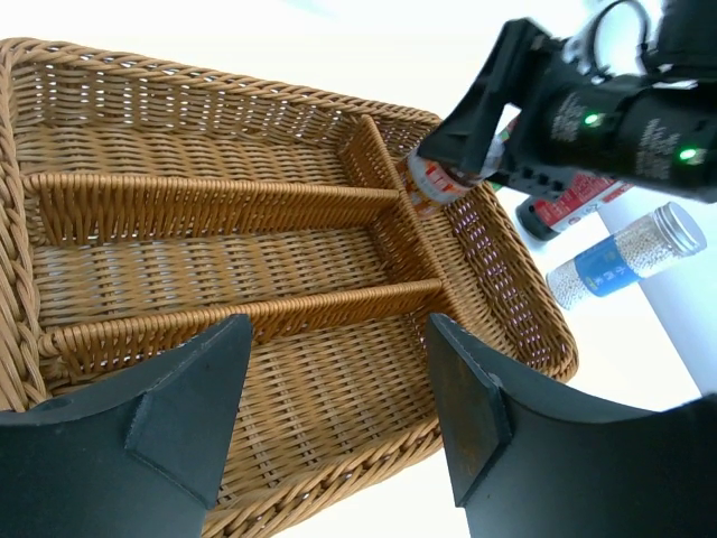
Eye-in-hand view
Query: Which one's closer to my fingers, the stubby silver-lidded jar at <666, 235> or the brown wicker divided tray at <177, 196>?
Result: the brown wicker divided tray
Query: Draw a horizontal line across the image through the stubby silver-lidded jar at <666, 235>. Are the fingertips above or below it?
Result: below
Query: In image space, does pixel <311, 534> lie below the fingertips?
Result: yes
